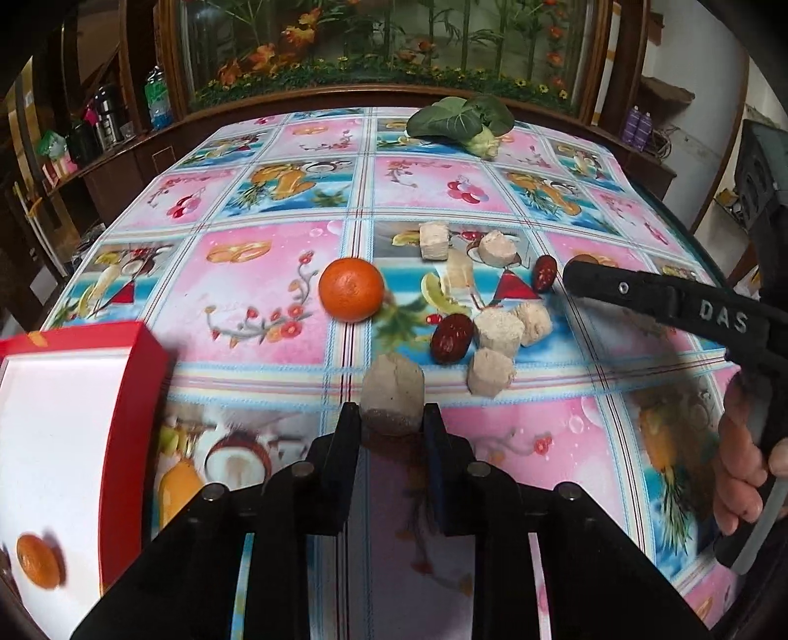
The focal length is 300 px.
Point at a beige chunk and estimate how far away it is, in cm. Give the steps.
Position in the image: (393, 399)
Edge pixels: (386, 435), (399, 354)
Size in the image = sqrt((399 - 386)**2 + (435 - 354)**2) = 82 px
True size ~ 3.4 cm
Distance = focal length * true size / size in the image = 300 * 3.4 / 82 = 12.4 cm
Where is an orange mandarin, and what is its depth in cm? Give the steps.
Position in the image: (351, 289)
Edge pixels: (317, 290), (385, 290)
Size in the image = 385 - 317 = 68 px
True size ~ 3.4 cm
Distance = focal length * true size / size in the image = 300 * 3.4 / 68 = 15.0 cm
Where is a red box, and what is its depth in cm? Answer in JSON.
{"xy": [143, 394], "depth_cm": 10.6}
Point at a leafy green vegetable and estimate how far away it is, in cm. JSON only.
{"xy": [461, 121], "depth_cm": 31.0}
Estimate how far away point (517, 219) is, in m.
0.238
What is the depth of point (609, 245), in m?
0.235
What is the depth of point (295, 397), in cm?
13.6
